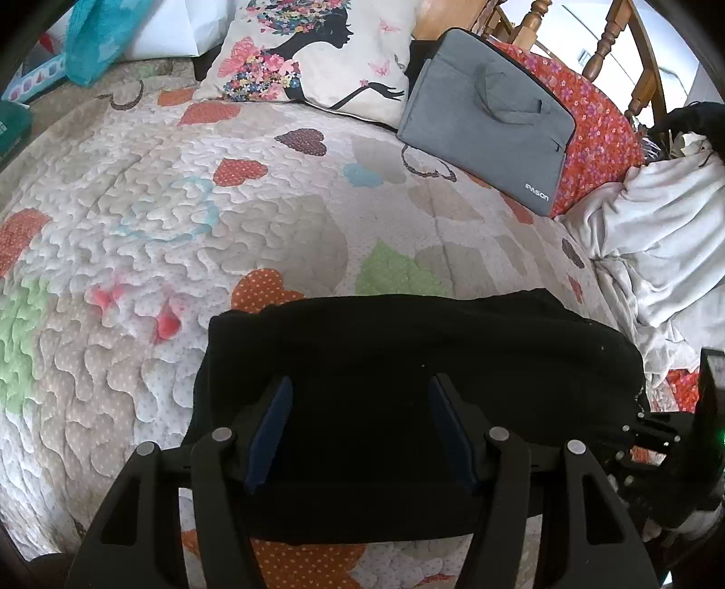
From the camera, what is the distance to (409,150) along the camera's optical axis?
0.411 m

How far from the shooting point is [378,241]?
0.246 meters

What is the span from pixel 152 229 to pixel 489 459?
244mm

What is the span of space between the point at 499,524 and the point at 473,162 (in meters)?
0.536

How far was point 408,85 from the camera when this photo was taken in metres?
0.376

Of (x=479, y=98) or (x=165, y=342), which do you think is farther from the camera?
(x=479, y=98)

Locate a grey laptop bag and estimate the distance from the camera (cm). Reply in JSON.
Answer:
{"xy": [490, 122], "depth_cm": 40.0}

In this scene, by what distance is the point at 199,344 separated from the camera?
134 millimetres

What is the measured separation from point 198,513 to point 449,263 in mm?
264

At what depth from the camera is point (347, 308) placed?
15.1 centimetres

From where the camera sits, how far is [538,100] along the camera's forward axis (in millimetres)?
367

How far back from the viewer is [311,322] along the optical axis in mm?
137

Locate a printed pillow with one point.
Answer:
(316, 49)

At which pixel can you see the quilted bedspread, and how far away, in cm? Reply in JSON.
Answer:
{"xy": [181, 217], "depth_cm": 18.3}

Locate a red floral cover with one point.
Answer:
[597,122]

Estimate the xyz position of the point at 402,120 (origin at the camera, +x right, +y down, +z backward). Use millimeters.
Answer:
(71, -317, -400)

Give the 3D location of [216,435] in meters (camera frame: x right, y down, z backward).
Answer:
(-0.042, 0.038, -0.067)

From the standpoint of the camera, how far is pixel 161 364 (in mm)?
118

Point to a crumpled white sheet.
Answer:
(656, 253)

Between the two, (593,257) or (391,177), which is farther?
(593,257)

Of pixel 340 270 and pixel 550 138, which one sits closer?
pixel 340 270

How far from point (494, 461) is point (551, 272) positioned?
1.370 ft

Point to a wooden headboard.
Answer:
(607, 49)
